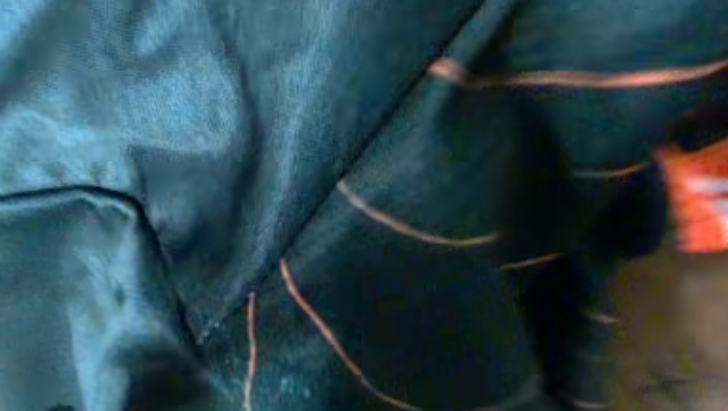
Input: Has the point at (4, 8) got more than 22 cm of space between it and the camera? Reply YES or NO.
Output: NO
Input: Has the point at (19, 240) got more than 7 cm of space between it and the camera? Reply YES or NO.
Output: YES
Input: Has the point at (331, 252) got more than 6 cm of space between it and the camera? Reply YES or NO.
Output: YES
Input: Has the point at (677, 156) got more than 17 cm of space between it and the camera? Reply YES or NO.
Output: NO
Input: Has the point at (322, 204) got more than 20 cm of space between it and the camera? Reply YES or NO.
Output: NO
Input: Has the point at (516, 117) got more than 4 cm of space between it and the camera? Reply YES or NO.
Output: YES
